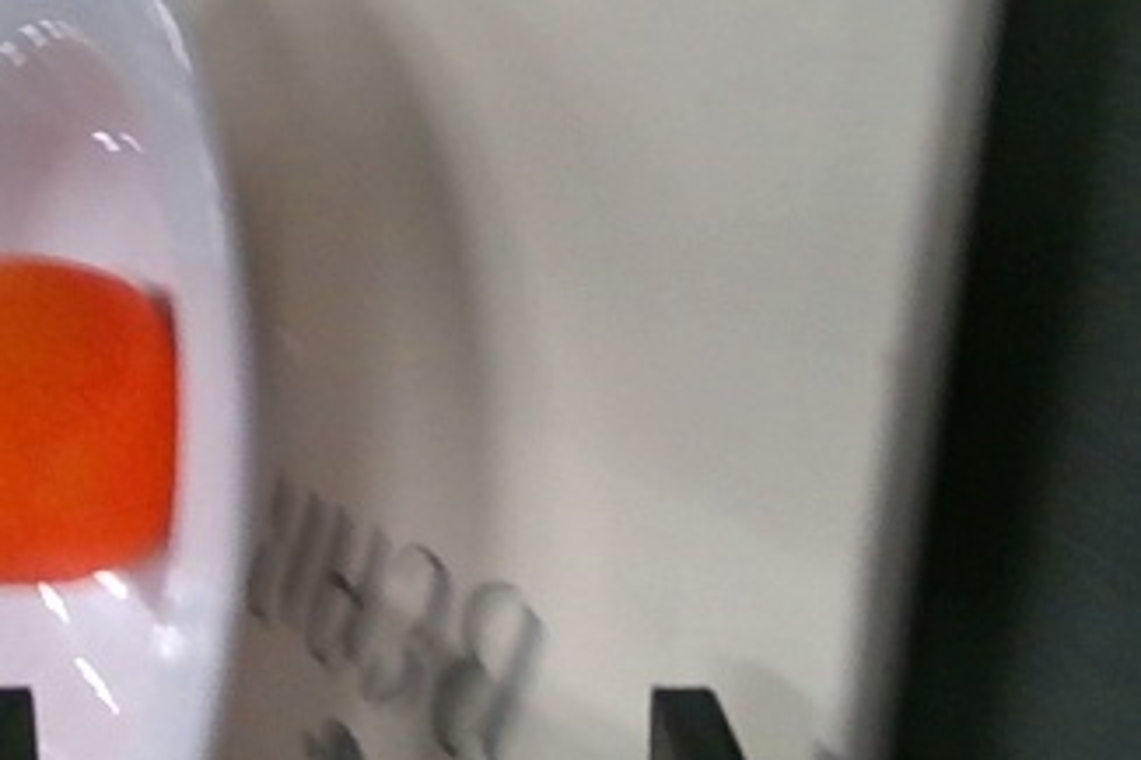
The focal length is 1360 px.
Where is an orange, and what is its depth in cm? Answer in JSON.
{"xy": [22, 372], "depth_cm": 25.1}
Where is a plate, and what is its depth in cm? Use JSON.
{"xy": [47, 120], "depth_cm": 31.1}
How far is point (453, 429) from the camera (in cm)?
21.2
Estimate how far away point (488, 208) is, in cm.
20.8
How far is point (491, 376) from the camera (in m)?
0.206
